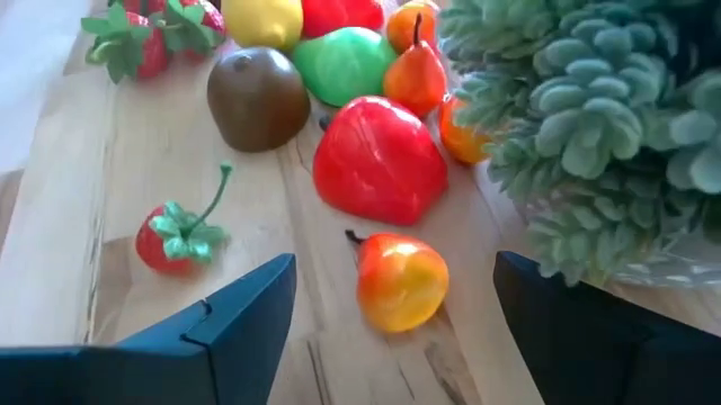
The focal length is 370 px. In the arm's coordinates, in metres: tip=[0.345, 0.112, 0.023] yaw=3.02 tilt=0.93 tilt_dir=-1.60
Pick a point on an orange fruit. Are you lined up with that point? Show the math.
Orange fruit: pixel (401, 282)
Where the gripper would land if lowered vertically: (403, 271)
Error right in the picture ≈ -0.001 m
Error up in the picture ≈ -0.003 m
Picture right, in the arm's axes = (cos(yaw), sin(yaw)) = (cos(3.02), sin(3.02)) = (-0.993, 0.121)
Picture up, in the arm's axes = (-sin(yaw), cos(yaw)) = (-0.121, -0.993)
Move = error right · picture right + error up · picture up = -0.001 · (-0.993, 0.121) + (-0.003) · (-0.121, -0.993) = (0.001, 0.003) m
Goal = tip + move = (0.345, 0.112) + (0.001, 0.003) = (0.346, 0.115) m
Length of the move = √(0.001² + 0.003²) = 0.003 m
Lined up (within 0.02 m)? 0.003 < 0.02, so yes
